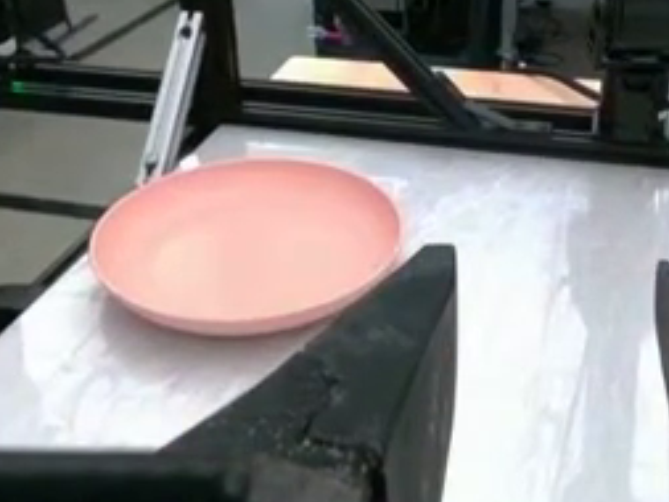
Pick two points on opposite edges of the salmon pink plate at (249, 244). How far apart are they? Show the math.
True span ≈ 19.0 cm
Edges: (91, 247), (397, 247)
Span in the image = 397 - 91 = 306 px
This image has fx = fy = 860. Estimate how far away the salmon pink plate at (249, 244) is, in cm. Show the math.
Depth = focal length · true span / span in the image = 860 · 19.0 / 306 = 53.4 cm
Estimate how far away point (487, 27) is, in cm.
292.8
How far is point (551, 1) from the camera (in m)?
2.906
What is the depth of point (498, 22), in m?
2.943
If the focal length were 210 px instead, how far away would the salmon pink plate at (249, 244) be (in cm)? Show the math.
Depth = focal length · true span / span in the image = 210 · 19.0 / 306 = 13.0 cm
